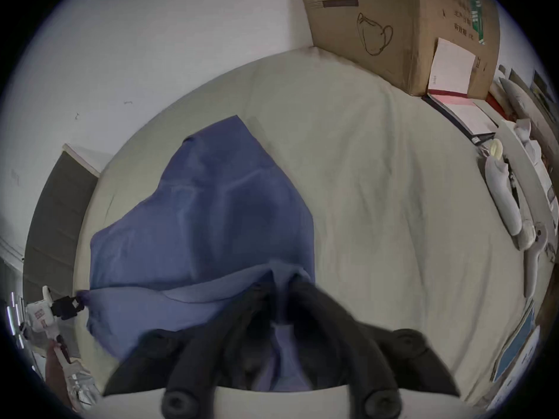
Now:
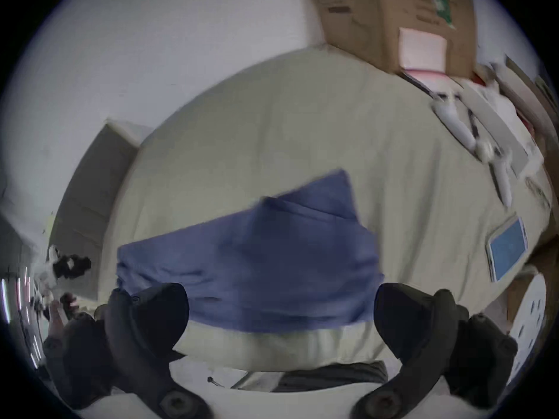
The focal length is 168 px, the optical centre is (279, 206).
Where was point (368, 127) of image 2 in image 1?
[416, 228]
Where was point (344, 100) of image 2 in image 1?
[365, 150]
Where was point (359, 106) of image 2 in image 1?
[393, 167]
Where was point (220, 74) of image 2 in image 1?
[182, 87]
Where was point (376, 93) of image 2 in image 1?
[413, 135]
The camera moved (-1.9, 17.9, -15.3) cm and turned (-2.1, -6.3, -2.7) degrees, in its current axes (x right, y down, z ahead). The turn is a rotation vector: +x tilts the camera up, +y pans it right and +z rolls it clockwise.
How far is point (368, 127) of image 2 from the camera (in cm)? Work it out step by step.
Match in image 1: (416, 228)
Lens distortion: too large to triangulate
Estimated depth ≈ 27.3 cm
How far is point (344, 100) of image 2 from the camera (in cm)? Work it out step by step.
Match in image 1: (365, 150)
Lens distortion: too large to triangulate
Estimated depth ≈ 32.9 cm
